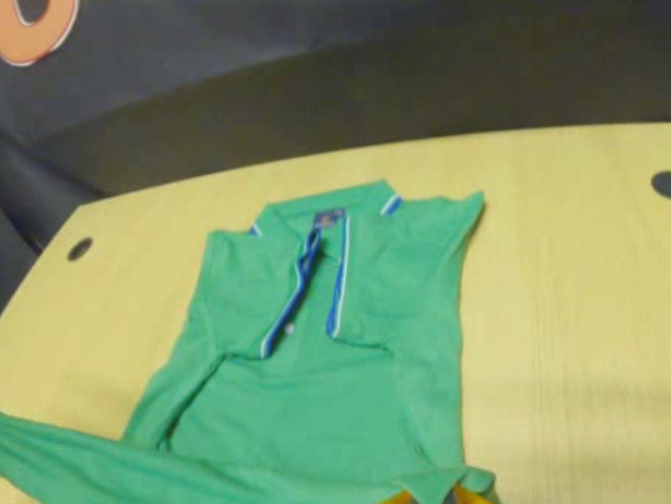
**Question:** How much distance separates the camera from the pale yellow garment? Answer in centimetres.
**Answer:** I can't answer that: there isn't a pale yellow garment in the photo.

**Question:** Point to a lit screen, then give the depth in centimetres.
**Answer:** No lit screen in view, so I can't say.

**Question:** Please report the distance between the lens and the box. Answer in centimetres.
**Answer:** I can't see the box here.

